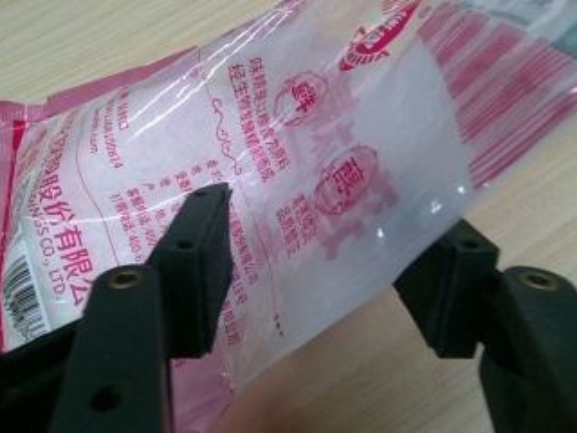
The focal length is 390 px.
<question>How far into the scene is the spot at pixel x=323, y=381, counting from the camera in inches? Format: JSON</question>
<answer>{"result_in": 5}</answer>
<question>Tell me how far it is between the spot at pixel x=22, y=219 and the spot at pixel x=202, y=298. Report lengths in inches. Format: JSON</question>
<answer>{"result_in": 3}</answer>
<question>From the camera's point of view, which is nearer: the spot at pixel x=417, y=385 or the spot at pixel x=47, y=396? Format: JSON</question>
<answer>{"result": "spot at pixel x=47, y=396"}</answer>
<question>How far into the scene is the spot at pixel x=404, y=381, counting from the camera in inches? Format: JSON</question>
<answer>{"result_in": 5}</answer>
<question>Quick one: the spot at pixel x=202, y=298 or the spot at pixel x=22, y=219, which is farther out from the camera? Format: JSON</question>
<answer>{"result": "spot at pixel x=22, y=219"}</answer>
